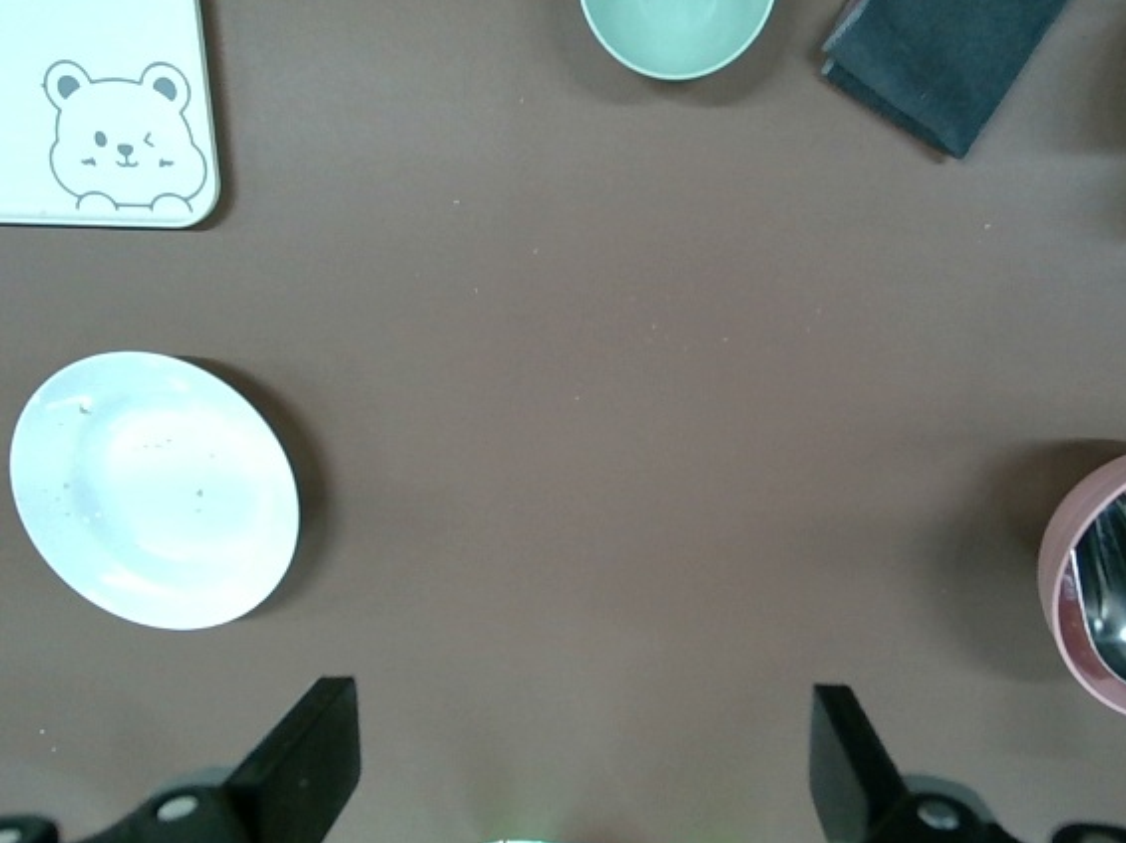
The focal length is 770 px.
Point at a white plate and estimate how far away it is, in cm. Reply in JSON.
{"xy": [152, 478], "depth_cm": 61.1}
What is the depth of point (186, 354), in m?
0.589
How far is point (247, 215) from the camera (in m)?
0.559
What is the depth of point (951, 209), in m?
0.533
